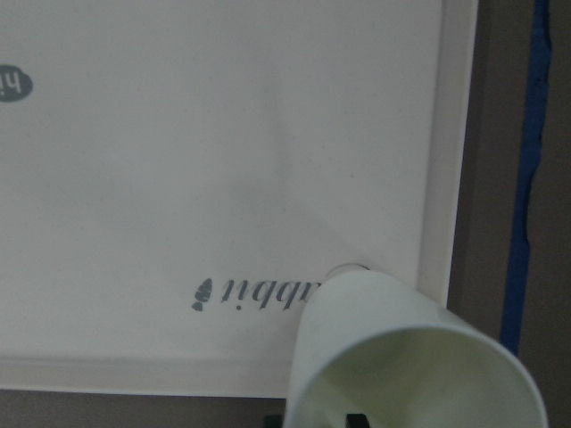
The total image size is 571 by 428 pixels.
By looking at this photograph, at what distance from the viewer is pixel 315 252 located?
0.199 meters

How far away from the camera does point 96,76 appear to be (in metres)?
0.183

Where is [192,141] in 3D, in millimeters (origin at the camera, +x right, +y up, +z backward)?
(-43, 34, -189)

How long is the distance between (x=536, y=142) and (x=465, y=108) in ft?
0.131

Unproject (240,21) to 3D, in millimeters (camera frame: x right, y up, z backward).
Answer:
(-20, 84, -180)

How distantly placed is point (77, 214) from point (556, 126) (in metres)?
0.227

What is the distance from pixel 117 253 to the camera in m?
0.197

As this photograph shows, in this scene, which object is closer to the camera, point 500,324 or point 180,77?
point 180,77

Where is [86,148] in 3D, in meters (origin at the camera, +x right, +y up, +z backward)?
(-0.091, 0.031, -0.189)

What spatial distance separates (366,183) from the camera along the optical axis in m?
0.194

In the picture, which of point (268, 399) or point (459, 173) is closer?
point (459, 173)

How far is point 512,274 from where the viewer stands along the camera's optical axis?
205 millimetres

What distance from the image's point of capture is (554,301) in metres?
0.208

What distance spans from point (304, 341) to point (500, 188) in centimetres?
11.7

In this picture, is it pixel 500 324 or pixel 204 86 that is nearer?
pixel 204 86

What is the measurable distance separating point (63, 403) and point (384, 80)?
0.224 m

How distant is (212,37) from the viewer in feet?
0.593

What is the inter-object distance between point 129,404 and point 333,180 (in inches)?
6.06

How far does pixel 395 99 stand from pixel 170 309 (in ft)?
0.477

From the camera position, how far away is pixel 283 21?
0.590 ft

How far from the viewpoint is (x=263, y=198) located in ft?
0.637
